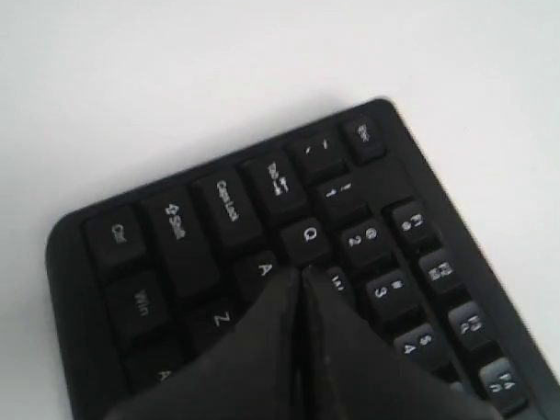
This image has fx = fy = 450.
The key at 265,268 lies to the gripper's left.
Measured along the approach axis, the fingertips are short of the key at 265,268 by 0.033 m.
